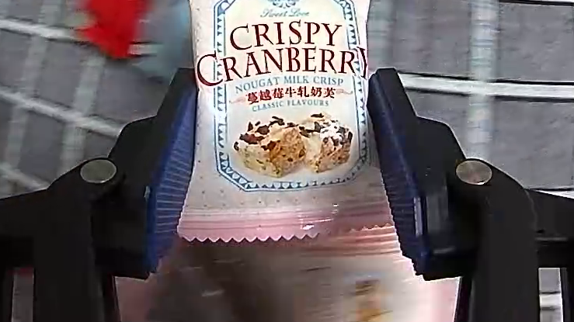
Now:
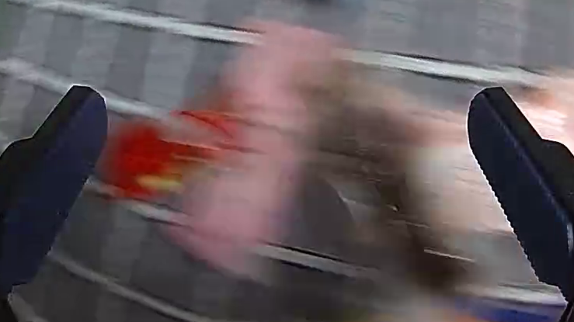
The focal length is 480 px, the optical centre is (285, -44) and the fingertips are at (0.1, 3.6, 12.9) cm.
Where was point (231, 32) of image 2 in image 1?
[111, 124]
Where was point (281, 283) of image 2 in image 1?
out of view
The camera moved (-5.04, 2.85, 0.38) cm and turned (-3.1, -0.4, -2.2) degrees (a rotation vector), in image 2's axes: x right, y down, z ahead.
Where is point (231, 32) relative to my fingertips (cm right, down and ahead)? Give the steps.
In image 1: (111, 124)
Lens distortion: too large to triangulate
Depth ≈ 17.7 cm
Right of the camera = (x - centre x) × depth / focal length = (231 - 285) × 17.7 / 480 = -2.0 cm
Down from the camera = (y - centre y) × depth / focal length = (32 - (-44)) × 17.7 / 480 = 2.8 cm
From the fingertips = (right, down, depth) - fingertips = (-2.0, 2.8, 17.7) - (0.1, 3.6, 12.9) = (-2.1, -0.8, 4.8) cm
Would the fingertips close on that exact spot? no
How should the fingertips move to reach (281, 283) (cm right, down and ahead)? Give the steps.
In image 1: out of view, so can't triangulate
Depth ≈ 13.2 cm
Right of the camera ≈ -0.1 cm
Down from the camera ≈ 10.8 cm
From the fingertips = (right, down, depth) - fingertips = (-0.1, 10.8, 13.2) - (0.1, 3.6, 12.9) = (-0.2, 7.2, 0.3) cm
Would the fingertips close on that exact spot? no
